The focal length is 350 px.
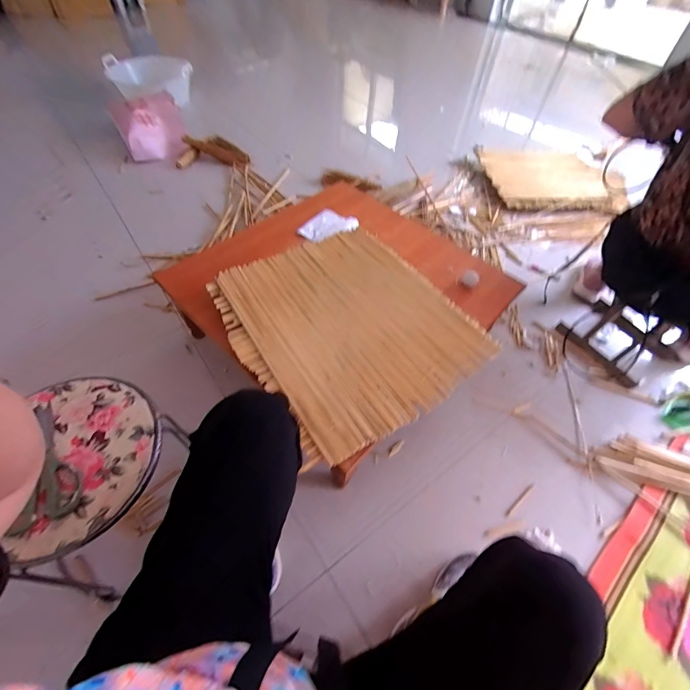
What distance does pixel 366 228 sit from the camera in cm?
103.2

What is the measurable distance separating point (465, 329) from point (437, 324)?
63 millimetres

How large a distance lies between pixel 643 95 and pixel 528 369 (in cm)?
67.5

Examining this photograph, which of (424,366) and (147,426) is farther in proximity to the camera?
(424,366)

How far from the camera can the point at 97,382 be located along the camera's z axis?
0.619 metres

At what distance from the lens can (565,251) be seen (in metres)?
1.319

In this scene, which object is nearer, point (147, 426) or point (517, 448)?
point (147, 426)

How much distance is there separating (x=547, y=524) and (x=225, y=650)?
2.353 feet

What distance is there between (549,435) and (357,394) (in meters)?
0.575

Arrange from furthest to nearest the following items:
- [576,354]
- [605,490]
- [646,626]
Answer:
[576,354] → [605,490] → [646,626]

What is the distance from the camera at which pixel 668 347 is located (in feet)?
3.410

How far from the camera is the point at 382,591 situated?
70.8cm

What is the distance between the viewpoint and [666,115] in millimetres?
705

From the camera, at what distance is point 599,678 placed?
629mm

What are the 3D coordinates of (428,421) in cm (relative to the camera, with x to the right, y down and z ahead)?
(22.2, 20.2, 92.4)

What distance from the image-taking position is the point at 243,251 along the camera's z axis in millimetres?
948

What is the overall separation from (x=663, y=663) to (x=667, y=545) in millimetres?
218

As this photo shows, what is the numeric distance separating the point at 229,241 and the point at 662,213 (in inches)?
39.73

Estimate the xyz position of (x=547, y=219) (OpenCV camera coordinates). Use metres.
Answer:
(0.841, -0.521, 1.441)

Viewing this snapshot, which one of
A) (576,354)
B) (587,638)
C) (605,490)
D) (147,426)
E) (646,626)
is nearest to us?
(587,638)

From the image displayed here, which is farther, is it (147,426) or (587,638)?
(147,426)

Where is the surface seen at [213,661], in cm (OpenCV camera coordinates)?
(-13.4, 32.2, 35.3)

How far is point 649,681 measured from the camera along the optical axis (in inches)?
24.65
